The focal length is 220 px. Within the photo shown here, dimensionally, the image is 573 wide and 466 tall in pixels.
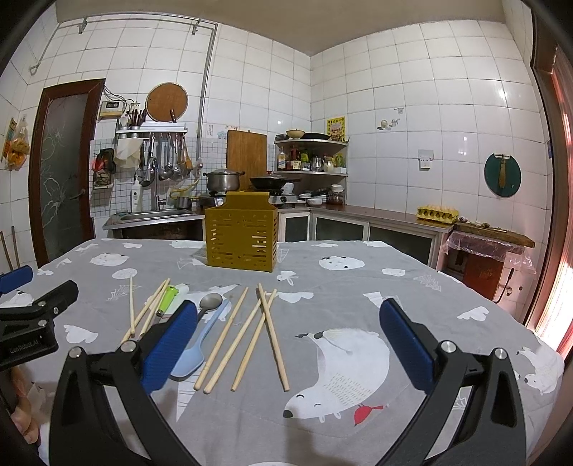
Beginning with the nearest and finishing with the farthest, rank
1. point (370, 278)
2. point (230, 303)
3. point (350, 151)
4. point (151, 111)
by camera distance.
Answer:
point (230, 303) → point (370, 278) → point (151, 111) → point (350, 151)

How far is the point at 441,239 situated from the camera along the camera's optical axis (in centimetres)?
103.6

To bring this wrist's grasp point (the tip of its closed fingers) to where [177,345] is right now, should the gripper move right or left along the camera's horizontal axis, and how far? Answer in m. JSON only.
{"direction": "left", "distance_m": 0.050}

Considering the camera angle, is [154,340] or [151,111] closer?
[154,340]

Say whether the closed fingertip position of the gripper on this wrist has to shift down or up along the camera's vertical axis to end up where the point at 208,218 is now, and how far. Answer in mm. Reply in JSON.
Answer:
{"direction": "up", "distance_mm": 73}

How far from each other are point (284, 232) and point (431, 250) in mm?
1060

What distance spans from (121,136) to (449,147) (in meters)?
2.52

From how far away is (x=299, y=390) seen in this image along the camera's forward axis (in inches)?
6.78

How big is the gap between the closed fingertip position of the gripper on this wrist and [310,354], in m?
0.14

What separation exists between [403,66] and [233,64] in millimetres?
1648

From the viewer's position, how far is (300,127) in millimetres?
2337

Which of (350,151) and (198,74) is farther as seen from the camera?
(350,151)

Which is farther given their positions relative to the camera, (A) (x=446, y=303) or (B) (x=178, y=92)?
(B) (x=178, y=92)

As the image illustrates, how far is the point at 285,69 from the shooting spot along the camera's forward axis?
6.651 feet

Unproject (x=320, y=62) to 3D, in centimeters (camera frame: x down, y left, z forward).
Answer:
(-217.1, -41.4, 212.1)

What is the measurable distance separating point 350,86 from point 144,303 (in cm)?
252.5

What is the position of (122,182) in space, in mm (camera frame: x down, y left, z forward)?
(-406, 1267, 1318)

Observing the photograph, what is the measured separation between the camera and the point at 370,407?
0.14 metres

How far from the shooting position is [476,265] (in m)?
1.05

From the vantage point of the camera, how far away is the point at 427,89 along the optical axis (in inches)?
51.73

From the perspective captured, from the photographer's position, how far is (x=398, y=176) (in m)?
1.74

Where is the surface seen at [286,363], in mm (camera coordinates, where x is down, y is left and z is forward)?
(138, 1, 210)

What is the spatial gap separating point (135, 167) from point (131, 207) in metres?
0.31

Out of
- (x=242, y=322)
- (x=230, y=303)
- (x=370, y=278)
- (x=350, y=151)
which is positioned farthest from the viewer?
(x=350, y=151)

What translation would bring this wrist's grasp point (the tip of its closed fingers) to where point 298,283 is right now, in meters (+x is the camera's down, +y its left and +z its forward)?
(0.054, -0.019, 0.279)

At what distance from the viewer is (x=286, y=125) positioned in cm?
221.0

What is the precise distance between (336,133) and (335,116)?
0.20 meters
